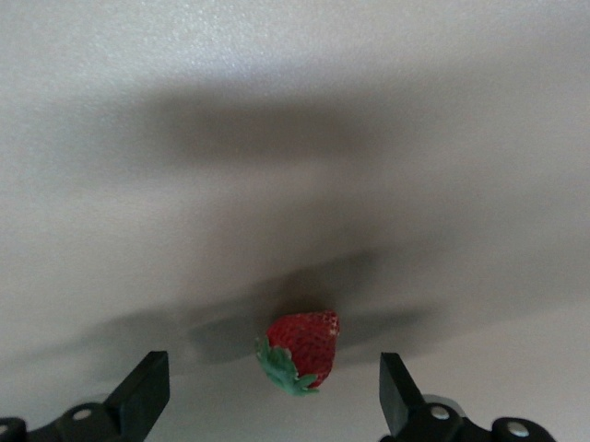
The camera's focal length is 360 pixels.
Q1. Before I do anything, I need to know how wide the strawberry is. (in mm) Reply in plain English.
A1. 31 mm, roughly.

Q2. Guess how far the strawberry is from the lens. (in mm) Reply in plain English.
A2. Around 134 mm.

